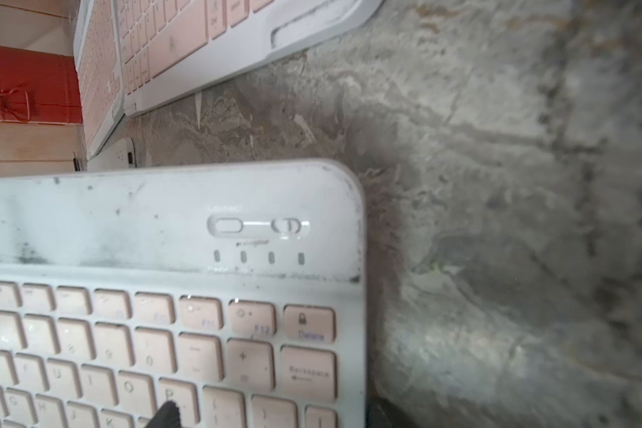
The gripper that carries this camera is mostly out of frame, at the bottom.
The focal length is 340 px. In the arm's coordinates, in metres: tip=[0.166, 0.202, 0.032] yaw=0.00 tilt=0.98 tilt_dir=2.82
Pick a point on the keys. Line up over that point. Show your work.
Keys: pixel (129, 348)
Spot straight below the gripper: (303, 408)
Gap right in the image ≈ -0.054 m
Gap up in the image ≈ 0.004 m
Image right, in the arm's axes = (cos(yaw), sin(yaw)) = (cos(0.00), sin(0.00)) = (1.000, 0.000)
Image up, in the arm's axes = (-sin(yaw), cos(yaw)) = (0.000, 1.000)
Move = gap right × image right + gap up × image up = -0.054 × (1.000, 0.000) + 0.004 × (0.000, 1.000) = (-0.054, 0.004) m
New position = tip + move = (0.166, 0.202) + (-0.054, 0.004) = (0.112, 0.206) m
Length of the move = √((-0.054)² + 0.004²) = 0.054 m
Lined up before moving (within 0.02 m)? 0.054 ≥ 0.02, so no
